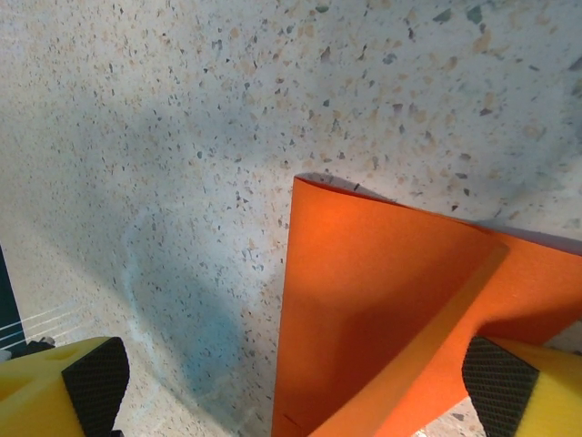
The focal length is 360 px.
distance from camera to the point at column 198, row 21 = 130 mm
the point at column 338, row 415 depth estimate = 129 mm
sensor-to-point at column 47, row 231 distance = 336 mm
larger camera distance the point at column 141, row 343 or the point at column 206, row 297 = the point at column 141, row 343
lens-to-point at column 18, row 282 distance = 498 mm
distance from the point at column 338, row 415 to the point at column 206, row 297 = 81 mm
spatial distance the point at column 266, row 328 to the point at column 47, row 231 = 293 mm
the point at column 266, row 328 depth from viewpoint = 148 mm
